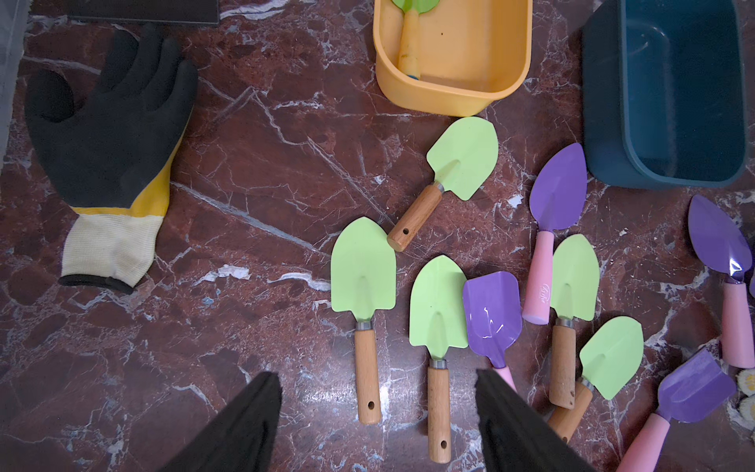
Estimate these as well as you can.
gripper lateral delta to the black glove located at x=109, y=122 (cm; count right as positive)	-24
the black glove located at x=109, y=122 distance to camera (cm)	24
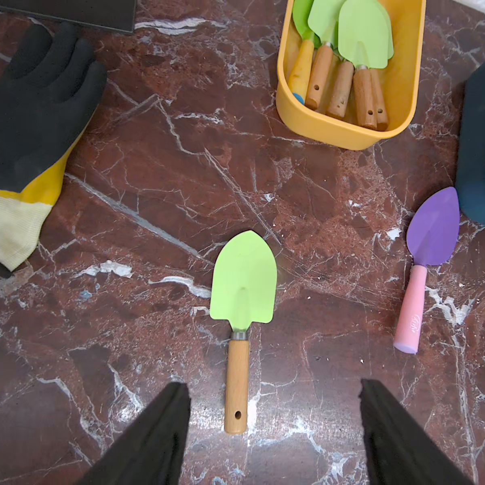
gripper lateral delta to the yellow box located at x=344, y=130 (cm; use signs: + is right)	+8
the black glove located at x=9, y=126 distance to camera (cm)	25
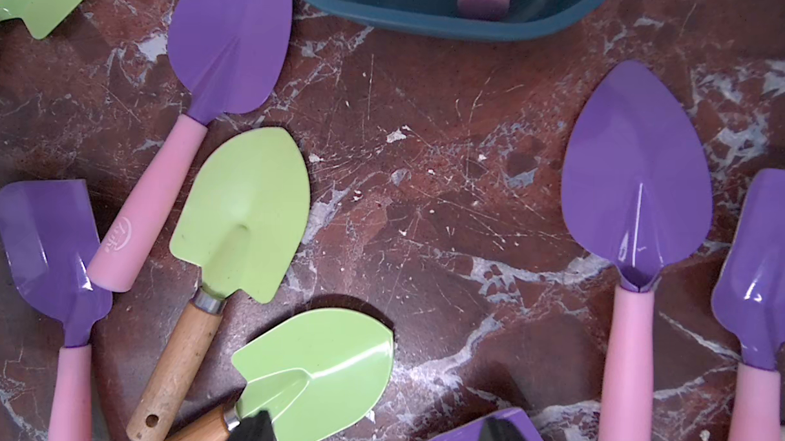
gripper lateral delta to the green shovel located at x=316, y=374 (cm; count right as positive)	-4
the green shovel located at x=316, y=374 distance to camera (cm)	27
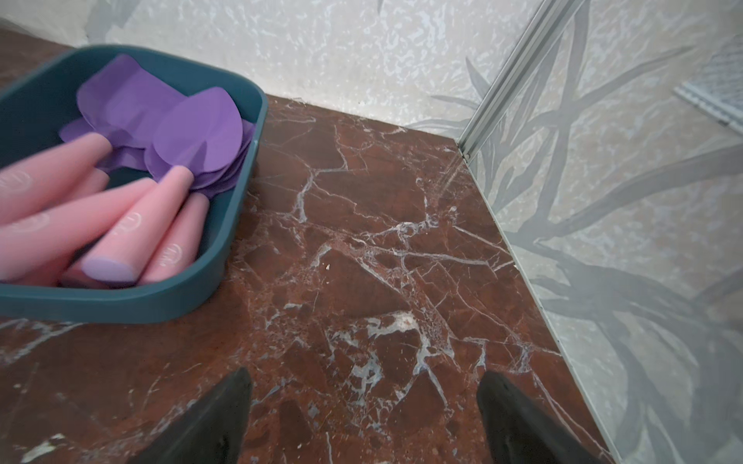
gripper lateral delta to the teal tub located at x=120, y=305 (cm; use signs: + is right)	-13
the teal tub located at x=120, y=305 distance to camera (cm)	14
